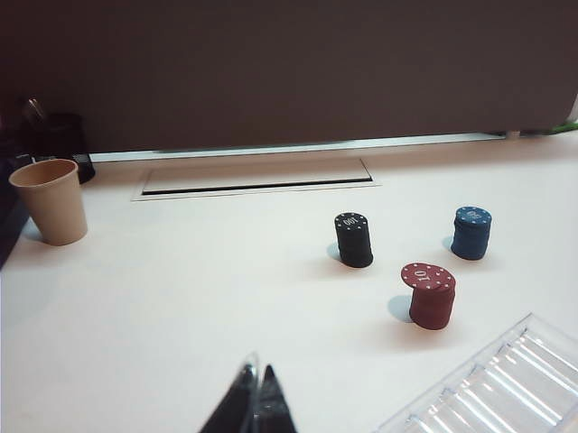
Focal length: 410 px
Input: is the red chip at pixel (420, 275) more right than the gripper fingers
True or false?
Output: true
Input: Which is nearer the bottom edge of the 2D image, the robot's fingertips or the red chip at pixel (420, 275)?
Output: the robot's fingertips
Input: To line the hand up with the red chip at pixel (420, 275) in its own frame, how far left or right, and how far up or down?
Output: 12.6 cm to the right / 16.1 cm down
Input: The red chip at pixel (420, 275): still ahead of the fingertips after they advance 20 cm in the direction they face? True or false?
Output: true
